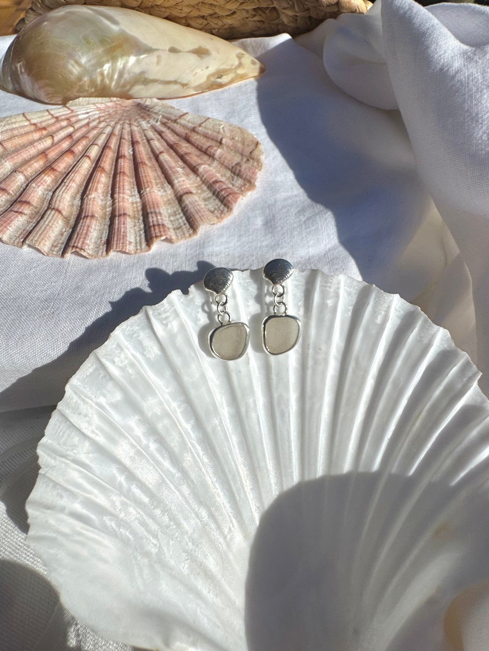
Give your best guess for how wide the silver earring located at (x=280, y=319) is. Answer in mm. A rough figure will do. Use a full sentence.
Measured across, the silver earring located at (x=280, y=319) comes to 8mm.

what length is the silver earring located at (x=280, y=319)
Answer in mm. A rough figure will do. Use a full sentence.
The object referred to as the silver earring located at (x=280, y=319) is roughly 24mm long.

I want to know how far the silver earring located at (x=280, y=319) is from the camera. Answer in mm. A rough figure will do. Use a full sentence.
From the lens, the silver earring located at (x=280, y=319) is about 184mm away.

